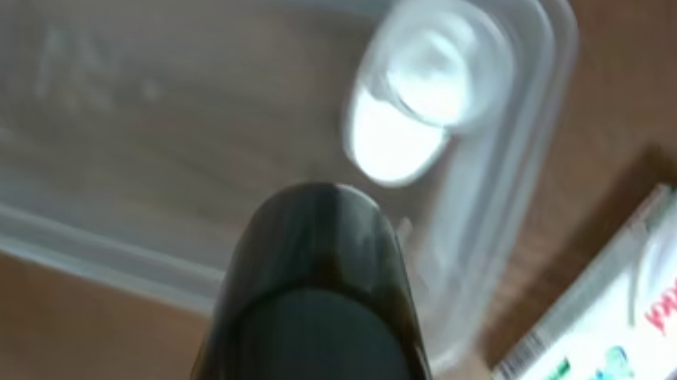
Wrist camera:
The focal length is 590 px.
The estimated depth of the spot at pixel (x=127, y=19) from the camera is 0.29 meters.
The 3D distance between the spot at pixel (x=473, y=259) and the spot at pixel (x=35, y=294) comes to 0.23 meters.
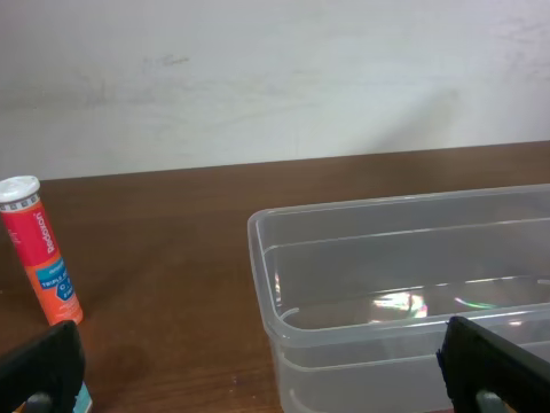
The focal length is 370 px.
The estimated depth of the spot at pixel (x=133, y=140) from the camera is 0.59 meters.
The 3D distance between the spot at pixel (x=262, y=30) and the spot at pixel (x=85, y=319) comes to 0.45 meters.
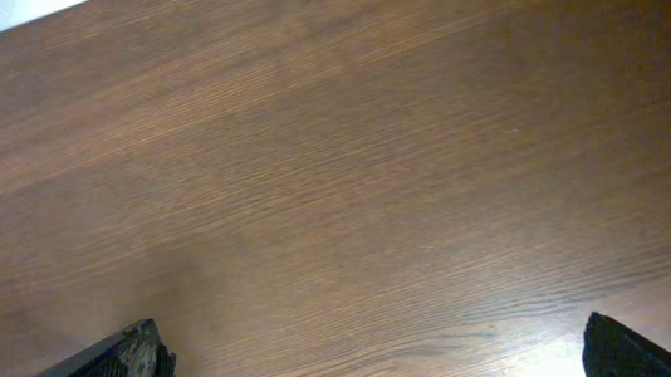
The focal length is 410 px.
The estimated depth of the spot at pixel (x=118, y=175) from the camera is 0.40 meters.
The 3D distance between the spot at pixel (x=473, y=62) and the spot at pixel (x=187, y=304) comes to 0.35 meters.
